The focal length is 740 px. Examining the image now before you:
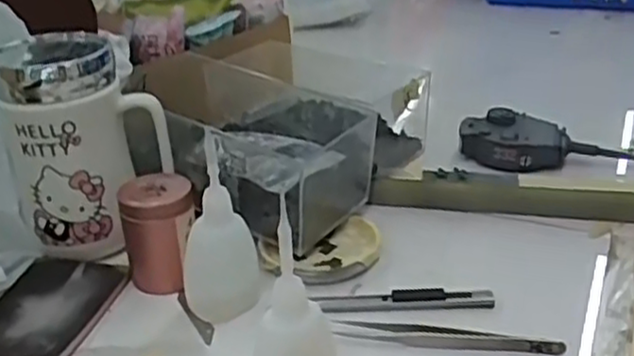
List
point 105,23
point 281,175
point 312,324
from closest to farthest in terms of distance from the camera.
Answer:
1. point 312,324
2. point 281,175
3. point 105,23

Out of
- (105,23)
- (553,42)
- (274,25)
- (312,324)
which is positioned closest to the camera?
(312,324)

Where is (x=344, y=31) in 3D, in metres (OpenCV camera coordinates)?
(0.039, -0.208, 1.053)

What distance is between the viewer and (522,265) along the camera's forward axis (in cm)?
53.5

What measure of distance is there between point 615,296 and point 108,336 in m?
0.300

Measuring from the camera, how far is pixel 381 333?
1.376 ft

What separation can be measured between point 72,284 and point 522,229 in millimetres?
309

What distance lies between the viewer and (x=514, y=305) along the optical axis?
1.781ft

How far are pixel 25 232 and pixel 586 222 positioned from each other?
38.5 centimetres

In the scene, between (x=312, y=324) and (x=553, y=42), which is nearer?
(x=312, y=324)

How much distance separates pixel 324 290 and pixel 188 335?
0.086 metres

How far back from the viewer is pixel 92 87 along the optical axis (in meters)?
0.472

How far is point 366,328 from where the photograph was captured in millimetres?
423

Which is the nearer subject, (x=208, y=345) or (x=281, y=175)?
(x=208, y=345)

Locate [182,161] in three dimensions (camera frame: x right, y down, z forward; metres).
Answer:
(-0.091, -0.011, 0.503)

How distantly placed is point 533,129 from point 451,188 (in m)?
0.111

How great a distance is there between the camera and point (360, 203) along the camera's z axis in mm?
553

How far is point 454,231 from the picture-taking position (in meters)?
0.541

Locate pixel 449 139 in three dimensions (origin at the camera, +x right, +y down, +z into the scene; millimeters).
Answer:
(146, -43, 814)

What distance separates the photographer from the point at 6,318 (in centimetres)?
44.5

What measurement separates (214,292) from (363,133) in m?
0.169

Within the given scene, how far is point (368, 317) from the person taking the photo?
431mm

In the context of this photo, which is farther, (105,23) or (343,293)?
(105,23)
